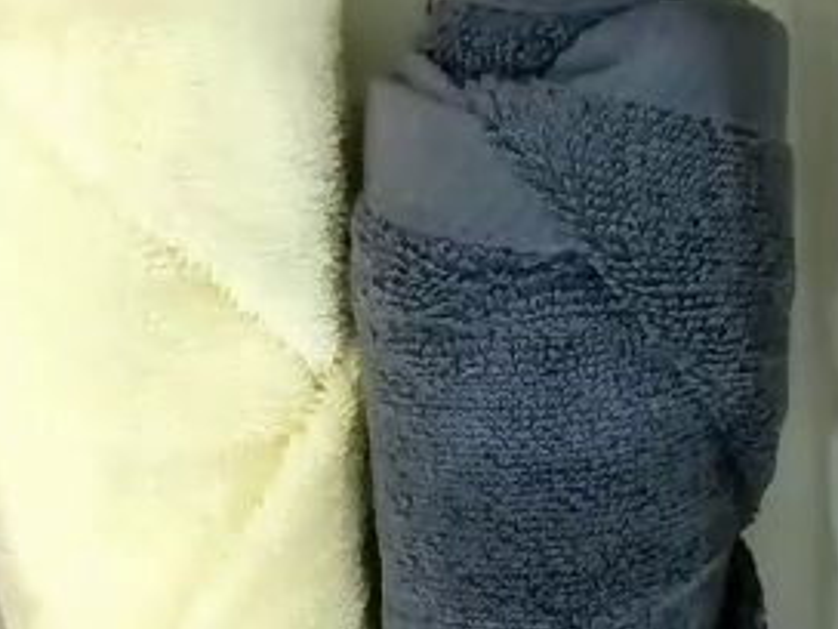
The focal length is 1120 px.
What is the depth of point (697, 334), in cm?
16.4
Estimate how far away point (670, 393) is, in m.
0.166
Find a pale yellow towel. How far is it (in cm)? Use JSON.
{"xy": [127, 303], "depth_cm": 16.9}
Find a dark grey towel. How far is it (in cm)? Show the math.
Pixel: (562, 522)
Edge pixels: (371, 470), (771, 470)
Size in pixels = 771 − 371 = 400 px
Physical size ≈ 6.6 cm
Depth = focal length × physical size / size in pixels = 1120 × 6.6 / 400 = 18.5 cm
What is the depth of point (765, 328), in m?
0.172
